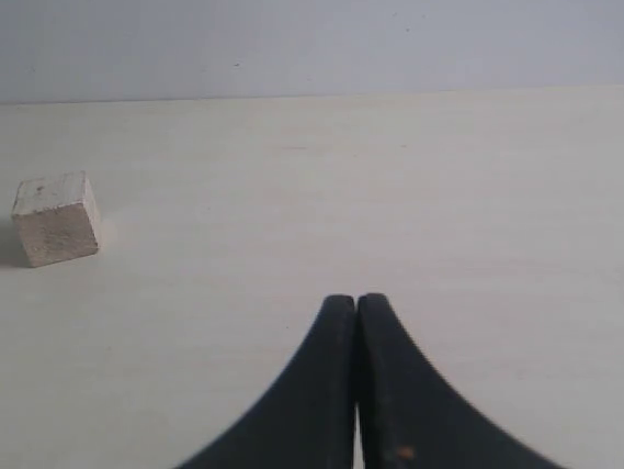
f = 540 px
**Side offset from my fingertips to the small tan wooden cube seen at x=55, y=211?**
Something like 8.6 inches left.

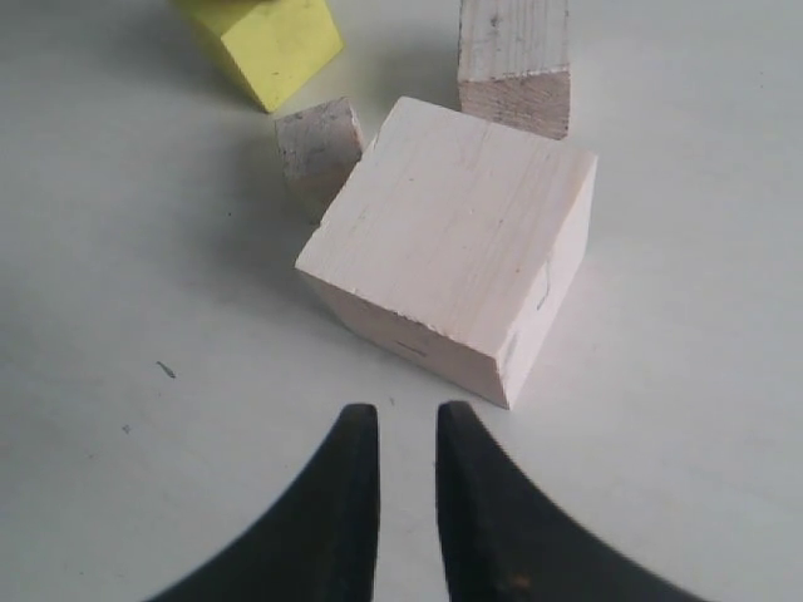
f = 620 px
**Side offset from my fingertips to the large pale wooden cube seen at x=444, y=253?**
Something like 0.6 inches right.

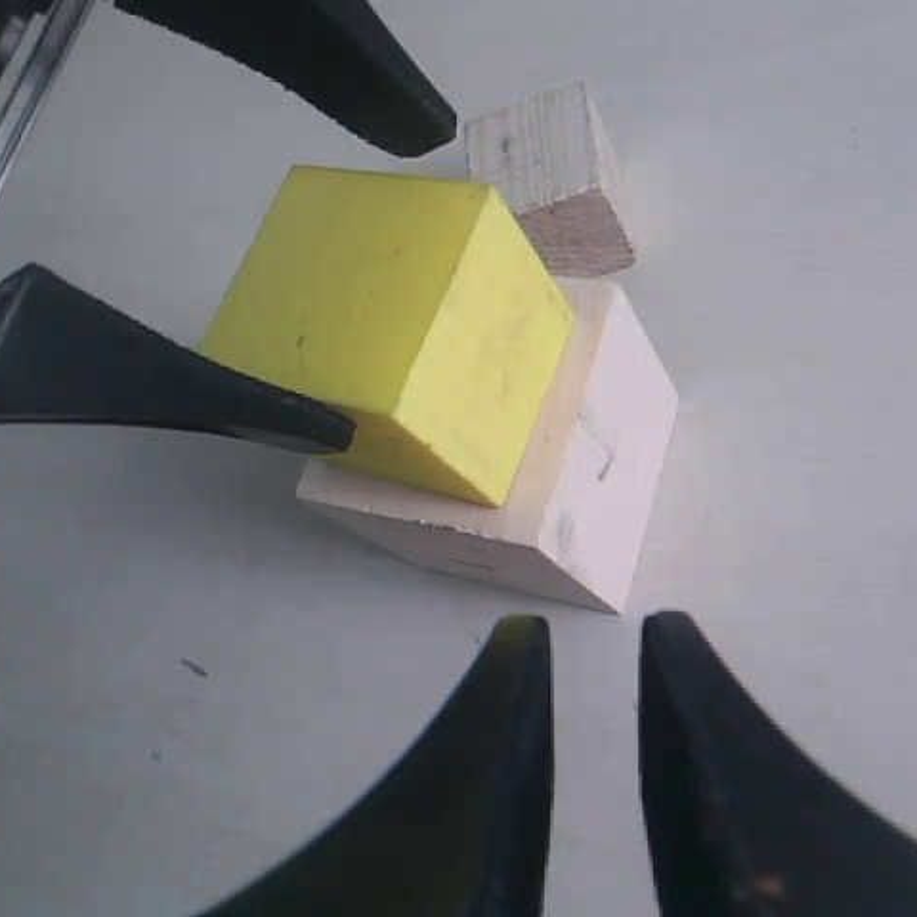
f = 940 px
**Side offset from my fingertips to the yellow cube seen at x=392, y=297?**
Something like 1.7 inches left.

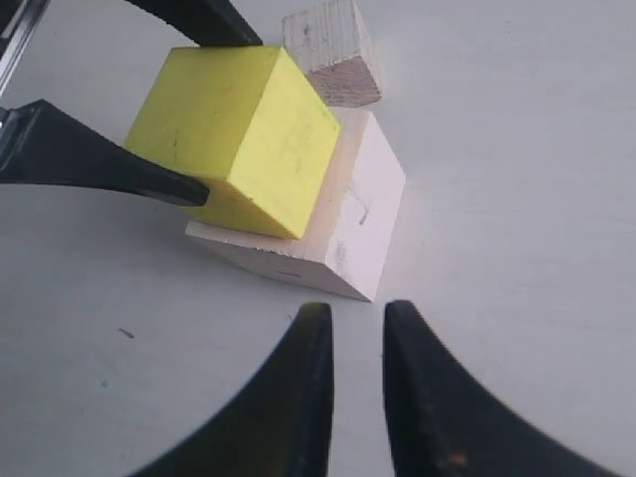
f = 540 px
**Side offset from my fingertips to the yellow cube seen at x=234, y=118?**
Something like 1.8 inches left.

